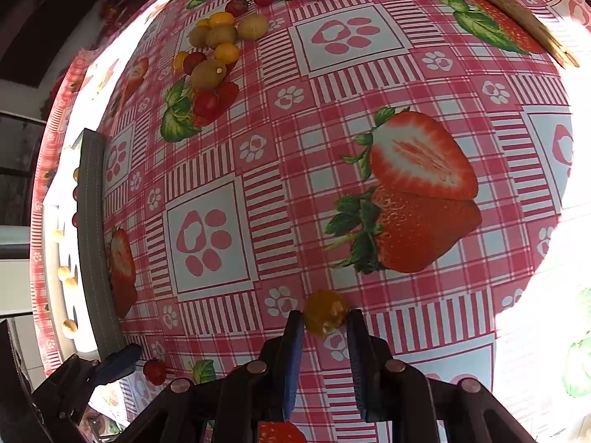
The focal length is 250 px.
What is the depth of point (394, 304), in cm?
12.2
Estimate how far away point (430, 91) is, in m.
0.115
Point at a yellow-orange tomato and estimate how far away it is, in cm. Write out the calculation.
Location: (326, 309)
Endpoints: (308, 297), (338, 327)
Span in pixels = √((338 − 308)² + (327 − 297)²) = 42 px
Physical span ≈ 2.1 cm
Distance = focal length × physical span ÷ span in pixels = 250 × 2.1 ÷ 42 = 12.5 cm
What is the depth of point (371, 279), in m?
0.126
